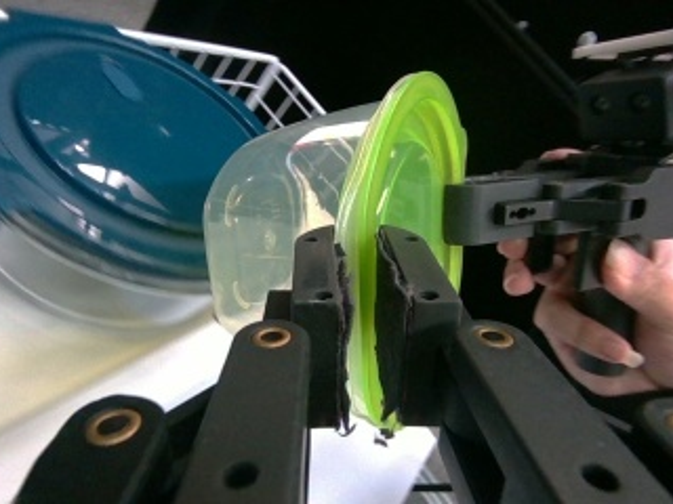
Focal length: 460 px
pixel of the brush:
Brush not visible
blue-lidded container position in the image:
(78, 158)
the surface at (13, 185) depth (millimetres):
140
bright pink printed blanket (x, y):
Bright pink printed blanket not found
